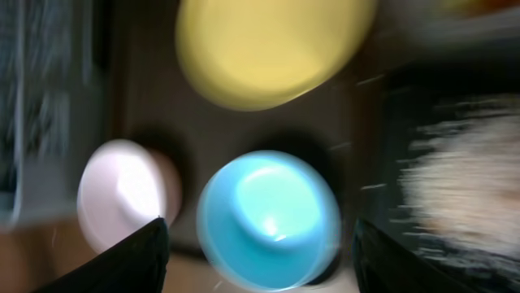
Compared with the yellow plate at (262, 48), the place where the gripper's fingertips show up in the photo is lower.
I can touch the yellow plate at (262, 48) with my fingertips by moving 0 cm to the right, 5 cm up and 23 cm forward.
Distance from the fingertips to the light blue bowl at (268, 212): 18 cm.
